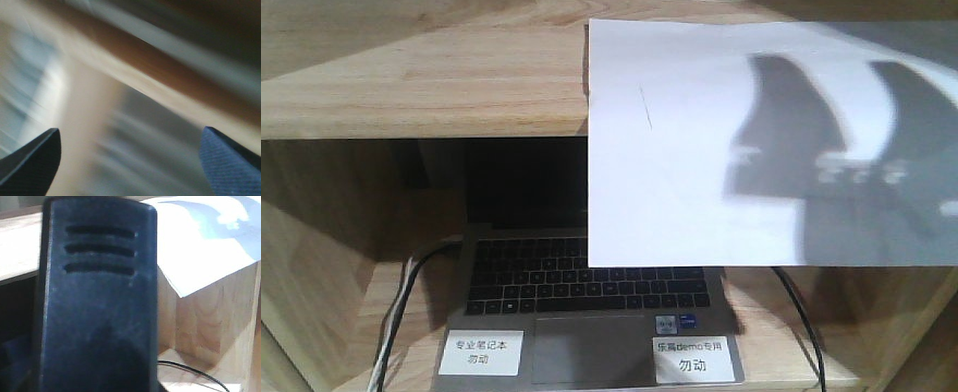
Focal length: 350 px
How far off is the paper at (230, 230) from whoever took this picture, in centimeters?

Roughly 43.9 cm.

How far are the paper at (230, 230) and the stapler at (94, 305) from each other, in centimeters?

~38.2 cm

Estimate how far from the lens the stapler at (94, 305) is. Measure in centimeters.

It's roughly 8.8 cm from the lens.

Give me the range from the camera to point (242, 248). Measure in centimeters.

42.4 cm from the camera.

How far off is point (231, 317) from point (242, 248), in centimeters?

About 26.4 cm.

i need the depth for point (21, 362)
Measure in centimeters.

I'd estimate 59.6 cm.

